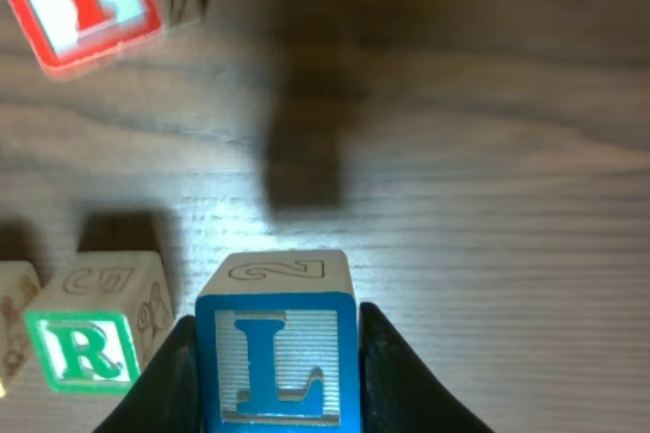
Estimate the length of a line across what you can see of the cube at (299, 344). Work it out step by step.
Real span ≈ 2.8 cm
Edge pixels: (198, 344), (356, 344)
Span in the image = 356 − 198 = 158 px
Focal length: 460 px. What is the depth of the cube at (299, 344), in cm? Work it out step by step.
Distance = focal length × real span ÷ span in the image = 460 × 2.8 ÷ 158 = 8.2 cm
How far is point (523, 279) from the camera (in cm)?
13.6
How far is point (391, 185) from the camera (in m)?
0.129
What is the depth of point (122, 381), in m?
0.128
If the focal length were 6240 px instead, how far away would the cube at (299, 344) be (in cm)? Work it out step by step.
Distance = focal length × real span ÷ span in the image = 6240 × 2.8 ÷ 158 = 110.6 cm
